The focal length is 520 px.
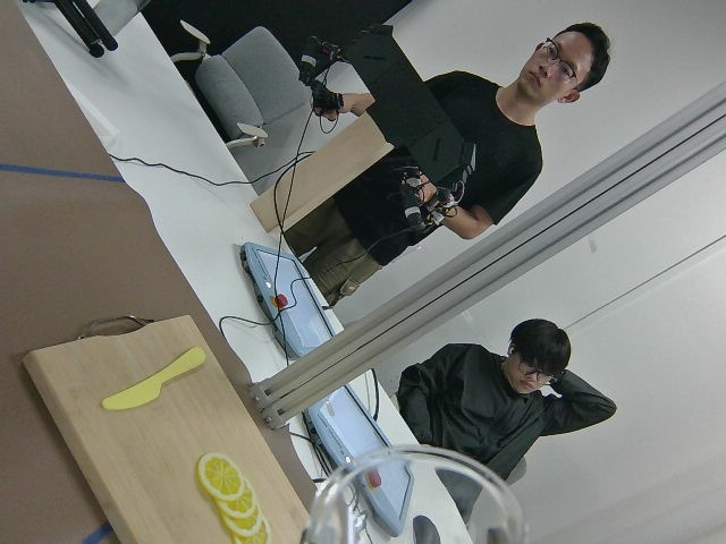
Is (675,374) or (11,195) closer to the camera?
(11,195)

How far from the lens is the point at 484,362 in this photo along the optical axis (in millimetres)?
1885

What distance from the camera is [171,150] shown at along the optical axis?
120.8 centimetres

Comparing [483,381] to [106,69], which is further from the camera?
[483,381]

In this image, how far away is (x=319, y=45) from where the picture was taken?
4.497ft

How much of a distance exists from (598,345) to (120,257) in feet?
7.532

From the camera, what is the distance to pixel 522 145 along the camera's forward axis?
1622 mm

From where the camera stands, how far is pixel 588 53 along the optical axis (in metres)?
1.492

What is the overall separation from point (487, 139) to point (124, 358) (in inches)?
52.63

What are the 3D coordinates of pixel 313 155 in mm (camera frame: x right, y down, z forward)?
(-130, -293, 1341)

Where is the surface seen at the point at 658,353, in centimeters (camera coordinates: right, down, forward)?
(134.2, 37.9, 239.1)

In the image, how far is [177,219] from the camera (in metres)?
1.055

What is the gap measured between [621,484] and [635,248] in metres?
1.128

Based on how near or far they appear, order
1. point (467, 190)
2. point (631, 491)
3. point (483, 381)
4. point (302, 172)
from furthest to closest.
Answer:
point (631, 491), point (483, 381), point (467, 190), point (302, 172)

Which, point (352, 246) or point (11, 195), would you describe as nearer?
point (11, 195)

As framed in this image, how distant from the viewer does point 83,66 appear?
108.9 centimetres

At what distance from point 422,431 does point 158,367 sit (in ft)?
4.155

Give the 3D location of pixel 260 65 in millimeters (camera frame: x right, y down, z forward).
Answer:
(-481, -950, 2426)

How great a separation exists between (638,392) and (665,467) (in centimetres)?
37.7

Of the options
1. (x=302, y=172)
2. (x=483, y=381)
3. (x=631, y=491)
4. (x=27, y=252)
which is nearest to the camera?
(x=27, y=252)

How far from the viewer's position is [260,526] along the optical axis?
22.61 inches

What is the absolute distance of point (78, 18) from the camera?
1087mm

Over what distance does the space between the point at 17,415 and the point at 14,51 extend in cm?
56.0
